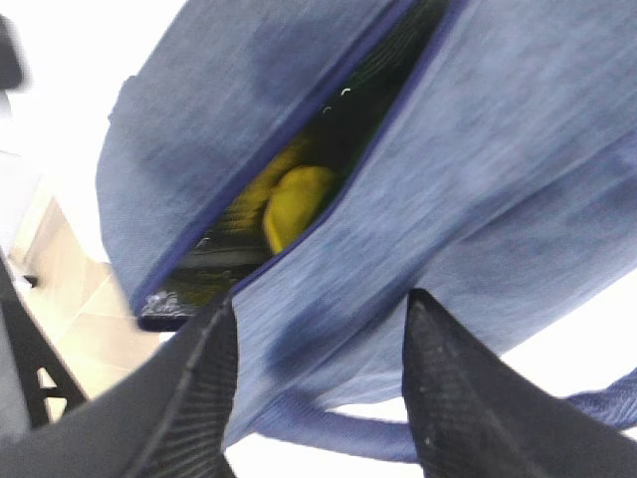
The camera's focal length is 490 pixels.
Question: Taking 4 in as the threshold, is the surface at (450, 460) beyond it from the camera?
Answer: No.

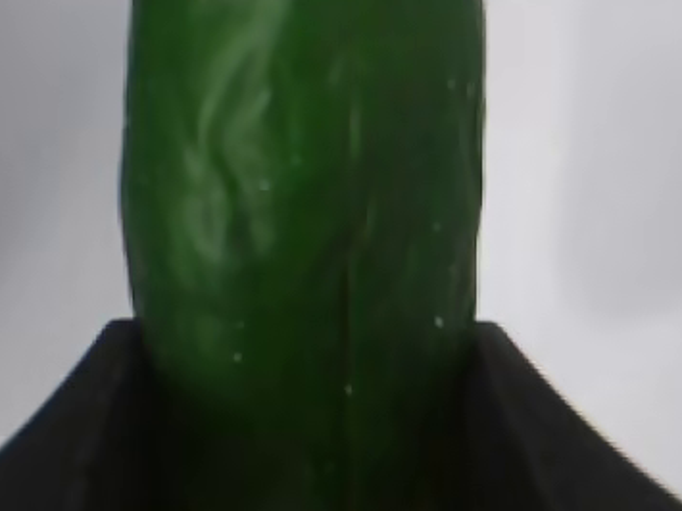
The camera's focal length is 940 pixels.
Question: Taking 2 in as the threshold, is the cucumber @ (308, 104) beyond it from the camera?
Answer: Yes.

